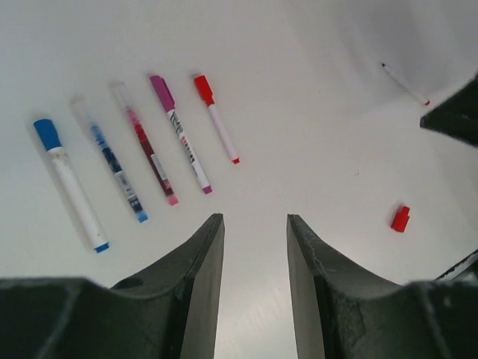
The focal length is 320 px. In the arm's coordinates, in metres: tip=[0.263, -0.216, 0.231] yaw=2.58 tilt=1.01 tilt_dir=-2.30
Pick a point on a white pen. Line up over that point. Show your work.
White pen: pixel (45, 129)
Where the gripper would land: (207, 219)
Gap right in the picture ≈ -0.162 m
Gap up in the picture ≈ 0.091 m
Picture right, in the arm's axes = (cos(yaw), sin(yaw)) = (cos(2.58), sin(2.58)) = (-0.846, 0.533)
Picture up, in the arm's axes = (-sin(yaw), cos(yaw)) = (-0.533, -0.846)
Move = gap right · picture right + gap up · picture up = -0.162 · (-0.846, 0.533) + 0.091 · (-0.533, -0.846) = (0.089, -0.163) m
Target = tip + move = (0.263, -0.216) + (0.089, -0.163) = (0.352, -0.379) m
Distance to move = √(0.089² + (-0.163)²) = 0.186 m
Lined up to begin with (within 0.02 m)? 0.186 ≥ 0.02, so no
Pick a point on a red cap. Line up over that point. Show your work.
Red cap: pixel (201, 83)
Where the gripper would land: (207, 219)
Gap right in the picture ≈ -0.008 m
Gap up in the picture ≈ 0.152 m
Picture right, in the arm's axes = (cos(yaw), sin(yaw)) = (cos(2.58), sin(2.58)) = (-0.846, 0.533)
Picture up, in the arm's axes = (-sin(yaw), cos(yaw)) = (-0.533, -0.846)
Move = gap right · picture right + gap up · picture up = -0.008 · (-0.846, 0.533) + 0.152 · (-0.533, -0.846) = (-0.074, -0.133) m
Target = tip + move = (0.263, -0.216) + (-0.074, -0.133) = (0.189, -0.349) m
Distance to move = √((-0.074)² + (-0.133)²) = 0.152 m
Lined up to begin with (within 0.02 m)? 0.152 ≥ 0.02, so no
